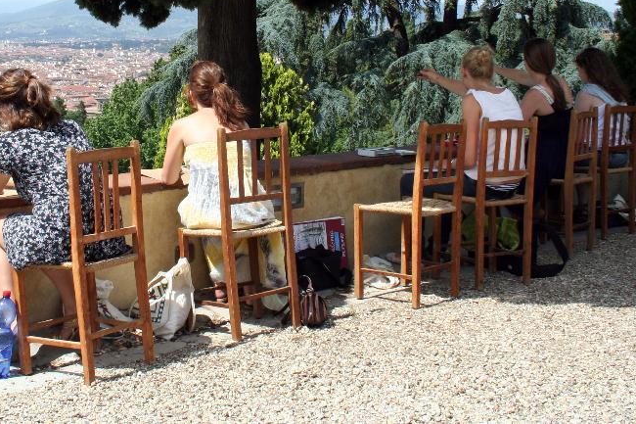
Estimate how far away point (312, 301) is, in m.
4.137
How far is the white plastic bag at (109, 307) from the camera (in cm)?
399.6
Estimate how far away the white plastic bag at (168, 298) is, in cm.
400.8
